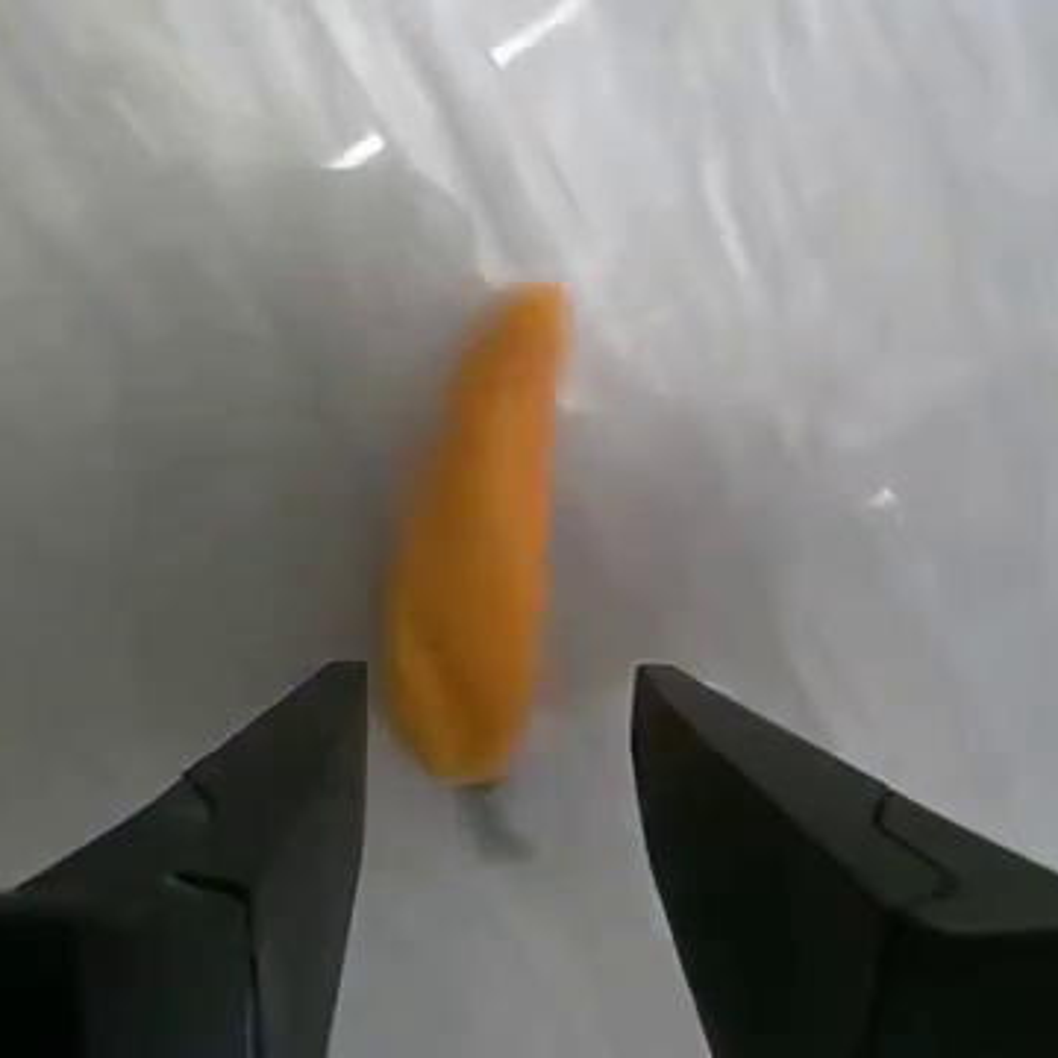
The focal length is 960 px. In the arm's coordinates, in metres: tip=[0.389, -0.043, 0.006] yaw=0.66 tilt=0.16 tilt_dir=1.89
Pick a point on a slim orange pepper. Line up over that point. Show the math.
Slim orange pepper: at (474, 559)
Where the gripper would land: (511, 697)
Offset right in the image ~ -0.004 m
Offset up in the image ~ 0.016 m
Image right, in the arm's axes = (cos(yaw), sin(yaw)) = (cos(0.66), sin(0.66)) = (0.790, 0.613)
Image up, in the arm's axes = (-sin(yaw), cos(yaw)) = (-0.613, 0.790)
Move = offset right * image right + offset up * image up = -0.004 * (0.790, 0.613) + 0.016 * (-0.613, 0.790) = (-0.013, 0.010) m
New position = tip + move = (0.389, -0.043) + (-0.013, 0.010) = (0.376, -0.033) m
Length of the move = sqrt((-0.013)**2 + 0.010**2) = 0.016 m
Already lined up (within 0.02 m)? 0.016 < 0.02, so yes
